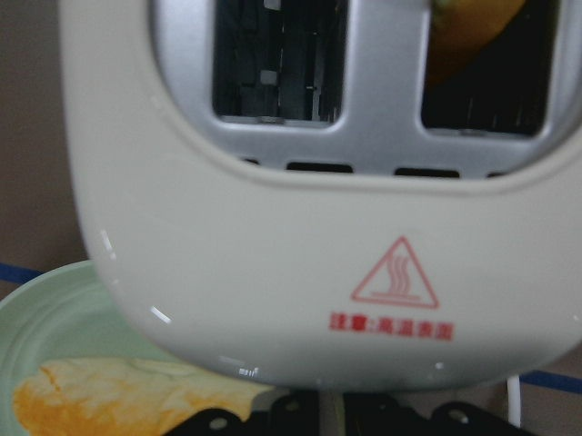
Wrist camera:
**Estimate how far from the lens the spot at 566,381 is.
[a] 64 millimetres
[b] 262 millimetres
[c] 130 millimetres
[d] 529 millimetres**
b

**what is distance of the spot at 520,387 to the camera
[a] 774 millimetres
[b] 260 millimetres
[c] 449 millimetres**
b

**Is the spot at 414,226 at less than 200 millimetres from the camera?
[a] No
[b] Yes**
b

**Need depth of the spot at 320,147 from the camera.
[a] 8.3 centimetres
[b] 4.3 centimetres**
a

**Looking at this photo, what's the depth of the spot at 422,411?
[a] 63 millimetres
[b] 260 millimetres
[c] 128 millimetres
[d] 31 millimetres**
b

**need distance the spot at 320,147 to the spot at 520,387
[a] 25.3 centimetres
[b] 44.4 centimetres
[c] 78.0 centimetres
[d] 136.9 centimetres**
a

